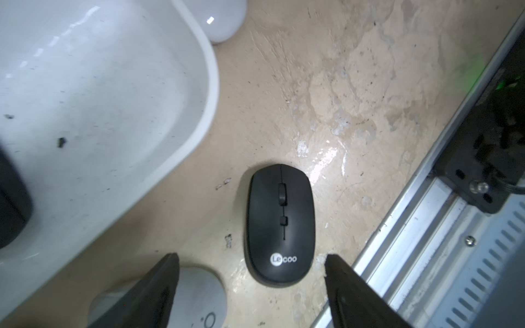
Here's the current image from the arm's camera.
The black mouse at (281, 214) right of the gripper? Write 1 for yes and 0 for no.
1
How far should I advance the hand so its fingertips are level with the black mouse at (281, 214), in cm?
4.4 cm.
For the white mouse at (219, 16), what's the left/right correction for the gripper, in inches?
Left by 0.9 in.
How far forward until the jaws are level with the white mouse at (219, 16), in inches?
3.7 in.
